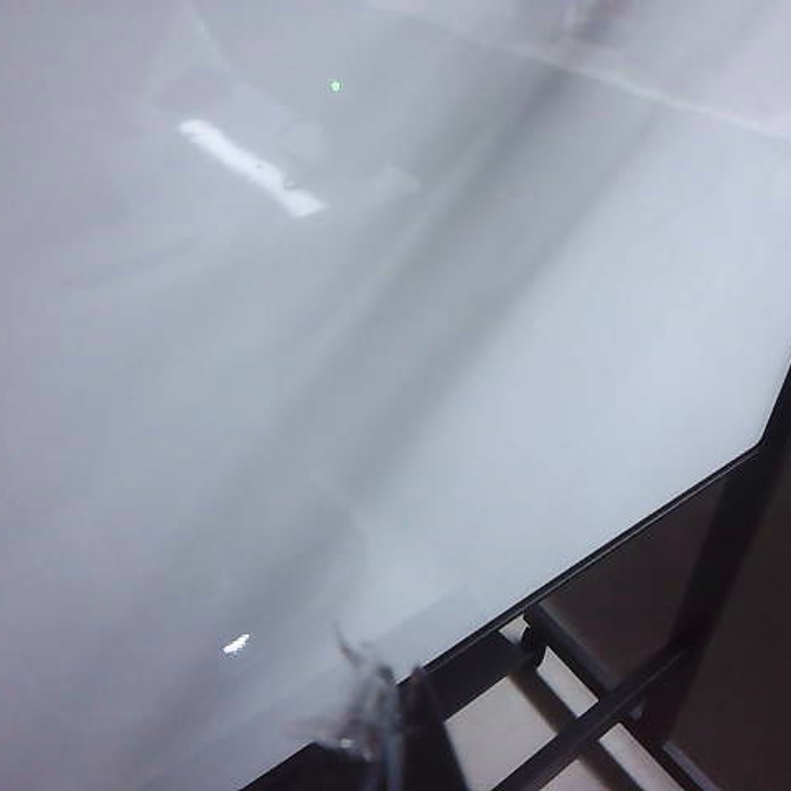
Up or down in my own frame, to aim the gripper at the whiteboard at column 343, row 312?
It's down in the gripper's frame.
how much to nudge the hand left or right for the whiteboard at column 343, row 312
Probably 4.4 cm left.
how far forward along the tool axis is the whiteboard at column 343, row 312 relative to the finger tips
Around 22.0 cm to go.
